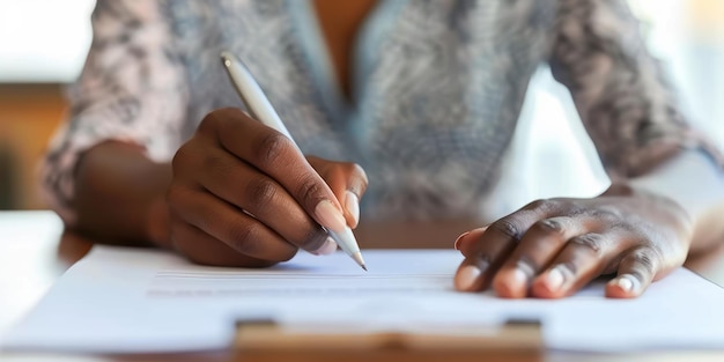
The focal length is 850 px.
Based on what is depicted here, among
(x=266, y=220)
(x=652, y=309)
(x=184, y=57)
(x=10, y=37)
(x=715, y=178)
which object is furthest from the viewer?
(x=10, y=37)

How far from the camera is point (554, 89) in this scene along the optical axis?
41.2 inches

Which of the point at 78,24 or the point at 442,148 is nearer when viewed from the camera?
the point at 442,148

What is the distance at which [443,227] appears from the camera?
730mm

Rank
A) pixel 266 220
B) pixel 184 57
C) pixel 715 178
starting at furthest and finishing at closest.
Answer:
pixel 184 57 > pixel 715 178 > pixel 266 220

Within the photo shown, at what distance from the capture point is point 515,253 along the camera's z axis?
0.42 m

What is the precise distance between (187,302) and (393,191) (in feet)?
1.88

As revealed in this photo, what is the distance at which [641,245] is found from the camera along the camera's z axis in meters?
0.46

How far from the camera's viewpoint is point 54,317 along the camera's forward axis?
0.36 metres

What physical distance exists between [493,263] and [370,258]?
0.13 m

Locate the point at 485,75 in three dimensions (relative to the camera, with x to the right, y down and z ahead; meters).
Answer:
(0.15, -0.13, 1.01)

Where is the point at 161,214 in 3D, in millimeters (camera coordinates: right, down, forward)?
(-138, 23, 582)

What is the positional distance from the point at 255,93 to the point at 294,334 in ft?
0.69

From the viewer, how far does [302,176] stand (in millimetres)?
457

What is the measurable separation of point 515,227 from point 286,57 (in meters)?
0.57

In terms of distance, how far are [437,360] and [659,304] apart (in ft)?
0.46

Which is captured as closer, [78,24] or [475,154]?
[475,154]

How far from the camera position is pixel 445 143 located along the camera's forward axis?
97cm

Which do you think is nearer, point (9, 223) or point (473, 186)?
point (9, 223)

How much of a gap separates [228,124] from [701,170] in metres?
0.38

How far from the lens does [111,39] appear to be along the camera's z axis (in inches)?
33.0

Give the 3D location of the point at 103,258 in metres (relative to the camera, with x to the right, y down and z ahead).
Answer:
(-0.16, 0.05, 0.52)

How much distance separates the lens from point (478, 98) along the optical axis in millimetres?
995
